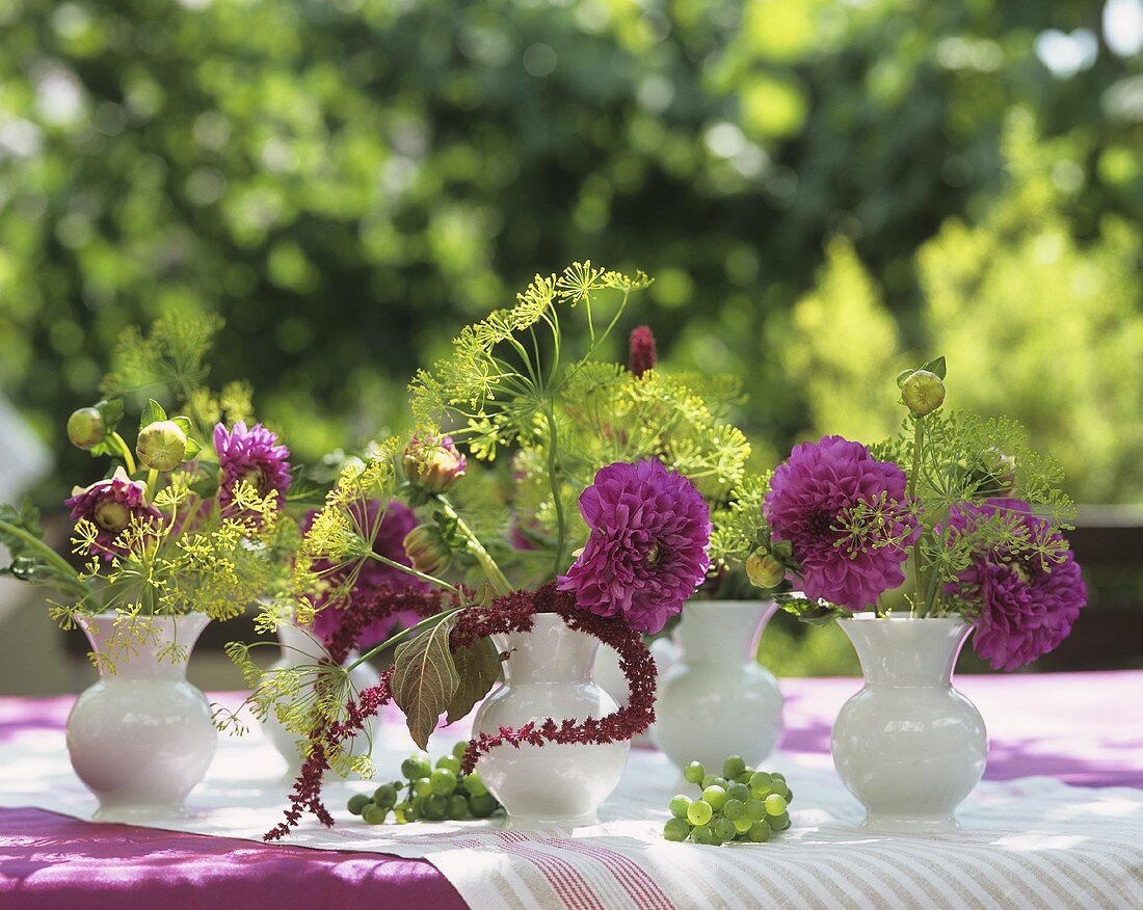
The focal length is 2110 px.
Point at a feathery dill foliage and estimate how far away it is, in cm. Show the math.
Position in the image: (575, 404)
Endpoints: (420, 372), (749, 454)
Span in pixels = √((749 − 420)² + (454 − 372)²) = 339 px
Real span ≈ 20.2 cm
Depth = focal length × real span / span in pixels = 2110 × 20.2 / 339 = 125.7 cm
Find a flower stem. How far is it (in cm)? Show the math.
Position in the image: (556, 492)
Endpoints: (549, 401), (558, 576)
Span in pixels = √((558 − 549)² + (576 − 401)²) = 175 px
Real span ≈ 9.8 cm
Depth = focal length × real span / span in pixels = 2110 × 9.8 / 175 = 118.2 cm
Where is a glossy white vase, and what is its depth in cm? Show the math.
Position in the image: (909, 725)
Endpoints: (902, 615), (913, 830)
Span in pixels = √((913 − 902)² + (830 − 615)²) = 215 px
Real span ≈ 12.0 cm
Depth = focal length × real span / span in pixels = 2110 × 12.0 / 215 = 117.8 cm
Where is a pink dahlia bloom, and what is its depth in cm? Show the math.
Position in the image: (825, 511)
Endpoints: (809, 443), (873, 603)
Span in pixels = √((873 − 809)² + (603 − 443)²) = 172 px
Real span ≈ 9.3 cm
Depth = focal length × real span / span in pixels = 2110 × 9.3 / 172 = 114.1 cm
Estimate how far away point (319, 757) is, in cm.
112.2
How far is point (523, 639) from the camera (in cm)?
117.5
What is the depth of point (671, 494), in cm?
111.4
